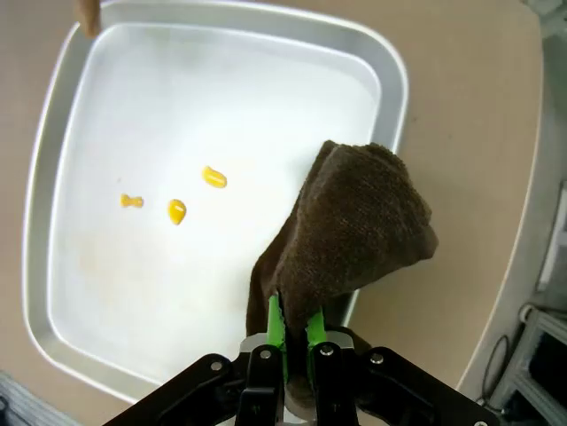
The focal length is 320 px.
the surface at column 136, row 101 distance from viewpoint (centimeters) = 24
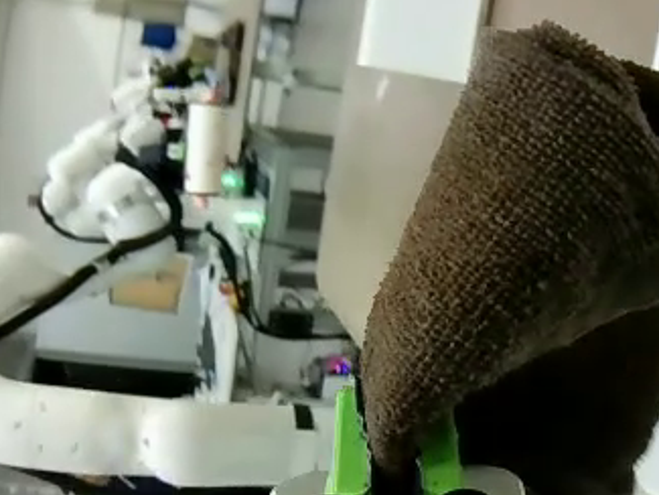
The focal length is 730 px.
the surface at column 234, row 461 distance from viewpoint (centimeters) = 87
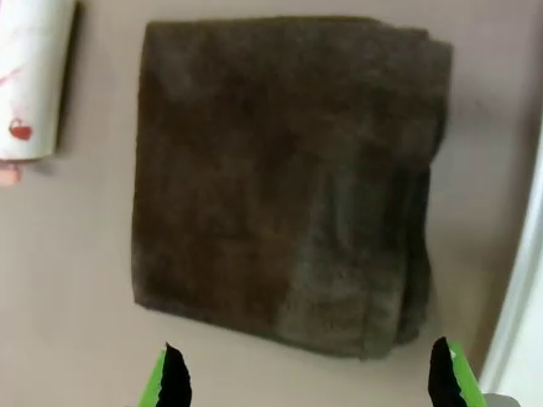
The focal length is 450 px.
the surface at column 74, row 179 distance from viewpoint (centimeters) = 28
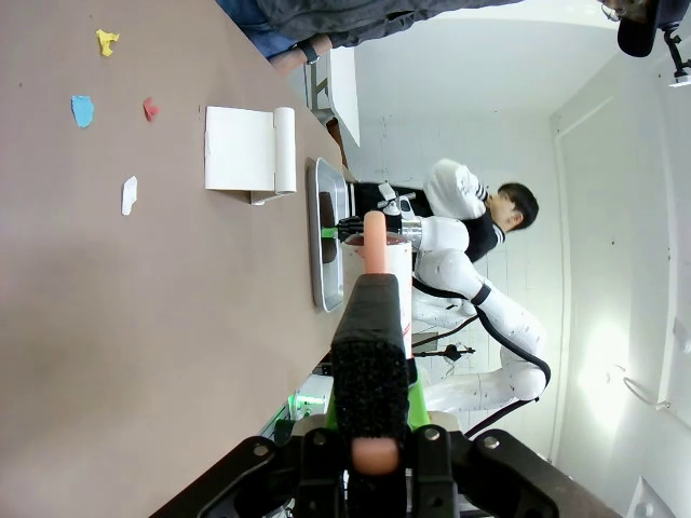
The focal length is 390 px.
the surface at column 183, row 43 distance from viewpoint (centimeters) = 36
